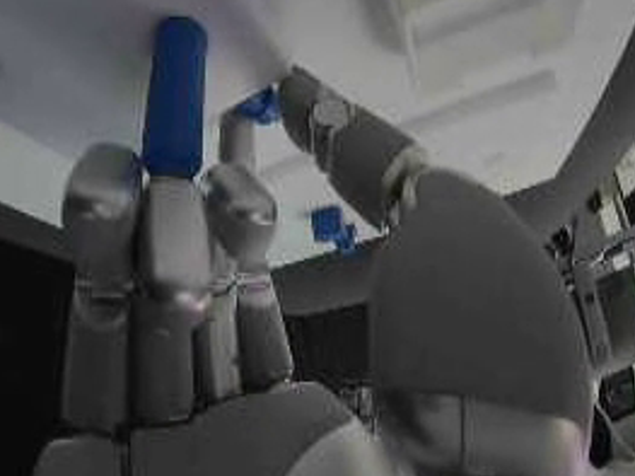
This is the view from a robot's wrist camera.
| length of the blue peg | 4.2 centimeters |
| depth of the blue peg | 8.1 centimeters |
